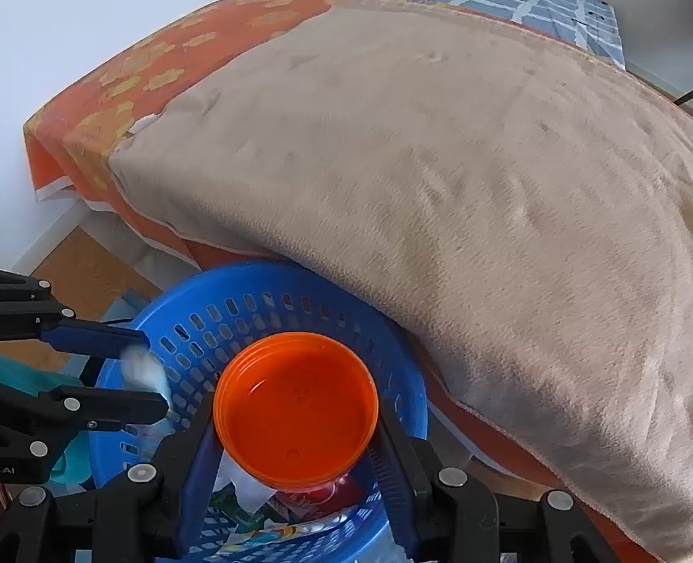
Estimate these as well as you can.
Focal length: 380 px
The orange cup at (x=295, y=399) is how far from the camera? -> 11.1 centimetres.
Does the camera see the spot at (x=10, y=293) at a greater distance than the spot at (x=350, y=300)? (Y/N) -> N.
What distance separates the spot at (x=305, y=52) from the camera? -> 40.7 centimetres.
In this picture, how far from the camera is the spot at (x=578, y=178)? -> 26.1 centimetres.
